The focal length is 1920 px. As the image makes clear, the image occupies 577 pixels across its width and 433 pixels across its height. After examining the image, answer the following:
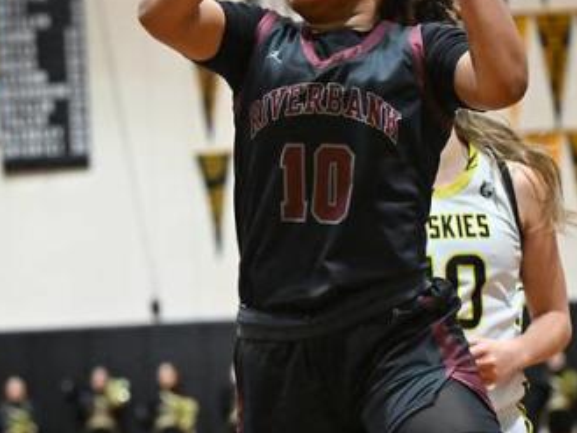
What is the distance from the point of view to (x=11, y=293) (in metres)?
17.3

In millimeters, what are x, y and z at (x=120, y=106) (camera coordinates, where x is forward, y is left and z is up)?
(17176, 1508, 989)

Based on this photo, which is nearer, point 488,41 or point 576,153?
point 488,41

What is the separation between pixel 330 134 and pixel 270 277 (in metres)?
0.27

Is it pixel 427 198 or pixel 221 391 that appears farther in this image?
pixel 221 391

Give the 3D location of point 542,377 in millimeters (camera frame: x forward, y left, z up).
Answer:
(15657, -2061, -1310)

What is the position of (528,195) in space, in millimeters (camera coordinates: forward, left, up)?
(4632, -575, 50)

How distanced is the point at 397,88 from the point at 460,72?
12cm

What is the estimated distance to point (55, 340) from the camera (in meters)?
17.0

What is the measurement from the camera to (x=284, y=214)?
11.0ft

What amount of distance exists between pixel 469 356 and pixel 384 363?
0.18m

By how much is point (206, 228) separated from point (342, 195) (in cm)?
1384

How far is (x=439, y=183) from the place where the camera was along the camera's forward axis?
4632 millimetres

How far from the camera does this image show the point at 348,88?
3383mm

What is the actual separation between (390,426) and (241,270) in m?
0.44

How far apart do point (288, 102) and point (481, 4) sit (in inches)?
15.8

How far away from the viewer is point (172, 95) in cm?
1716

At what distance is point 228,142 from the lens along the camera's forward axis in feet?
55.3

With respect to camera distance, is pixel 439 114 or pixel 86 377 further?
pixel 86 377

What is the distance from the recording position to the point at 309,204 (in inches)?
132

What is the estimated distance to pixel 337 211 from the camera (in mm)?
3334
